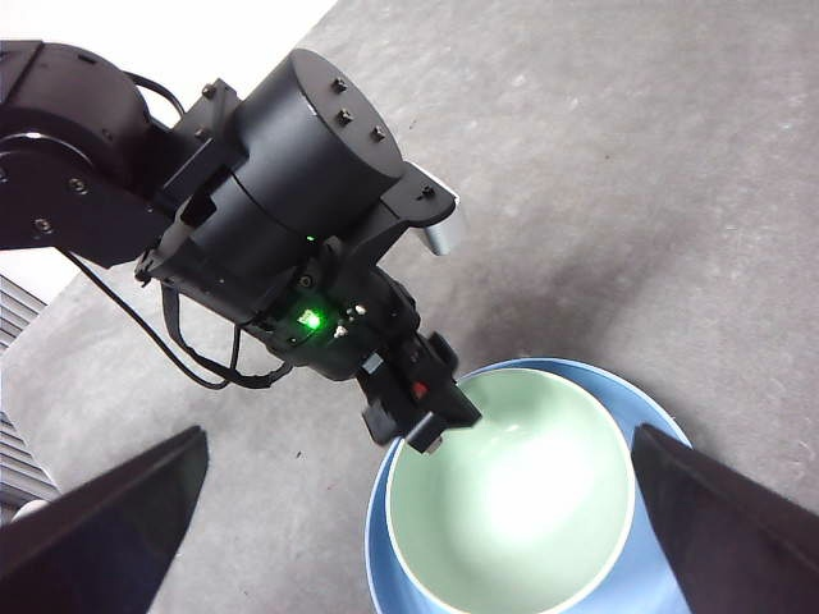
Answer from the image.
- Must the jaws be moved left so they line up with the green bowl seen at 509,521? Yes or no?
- No
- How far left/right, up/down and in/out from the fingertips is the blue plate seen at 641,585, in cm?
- 11.7cm right, 17.7cm down and 12.8cm forward
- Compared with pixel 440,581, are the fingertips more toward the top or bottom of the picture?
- Top
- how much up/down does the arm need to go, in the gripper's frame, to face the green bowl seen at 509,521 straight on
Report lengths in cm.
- 17.7cm down
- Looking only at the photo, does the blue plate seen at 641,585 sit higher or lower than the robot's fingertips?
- Lower
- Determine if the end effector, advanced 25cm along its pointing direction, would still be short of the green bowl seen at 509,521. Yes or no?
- No
